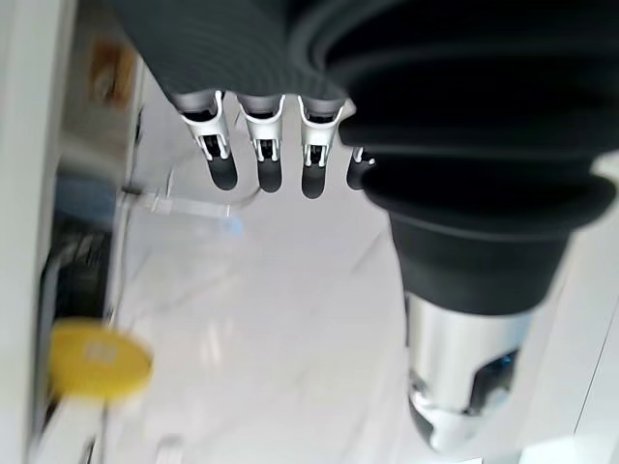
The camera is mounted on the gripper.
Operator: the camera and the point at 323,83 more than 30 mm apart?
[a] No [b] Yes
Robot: [b]
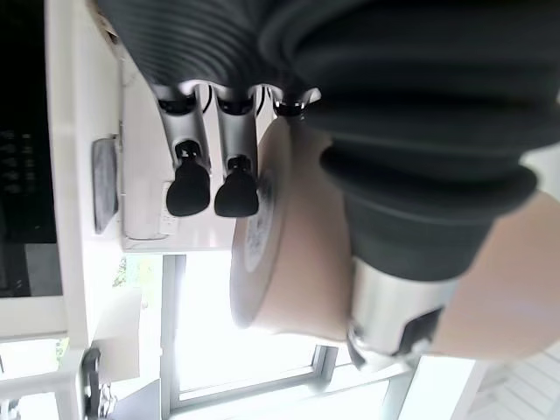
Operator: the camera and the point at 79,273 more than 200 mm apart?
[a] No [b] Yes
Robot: [b]
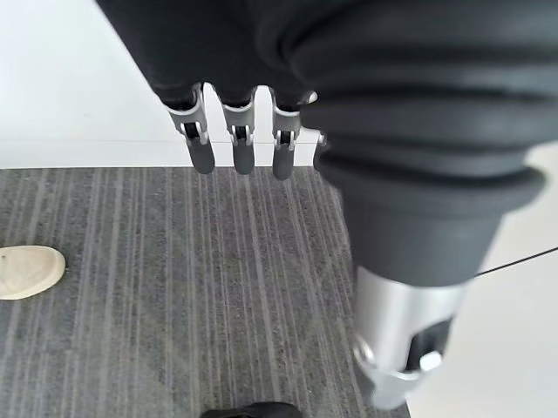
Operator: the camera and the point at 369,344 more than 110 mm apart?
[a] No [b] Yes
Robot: [a]
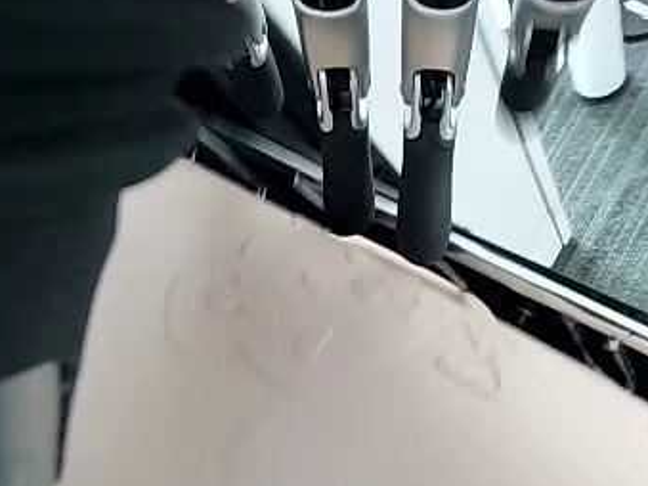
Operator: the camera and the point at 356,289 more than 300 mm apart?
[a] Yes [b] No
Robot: [b]
